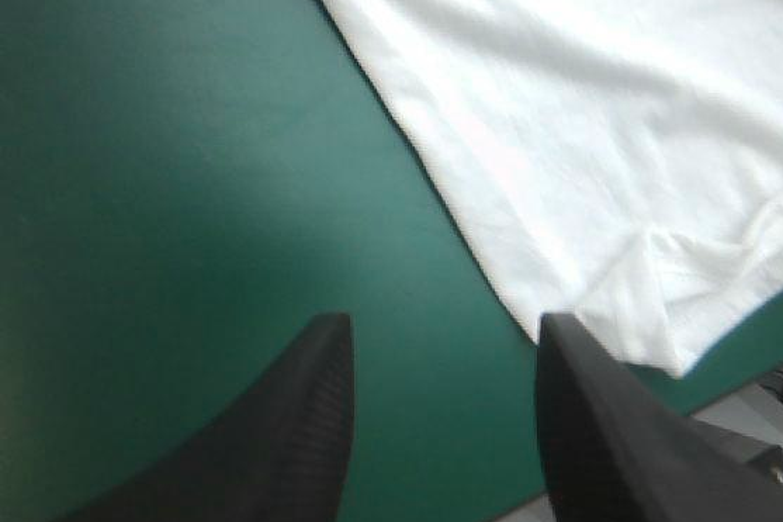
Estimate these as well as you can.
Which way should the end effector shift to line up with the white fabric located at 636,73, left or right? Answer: Right
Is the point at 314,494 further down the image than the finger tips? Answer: Yes
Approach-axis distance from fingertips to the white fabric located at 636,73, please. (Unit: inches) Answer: About 7.6 inches
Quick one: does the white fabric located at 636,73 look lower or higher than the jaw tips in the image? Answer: Higher
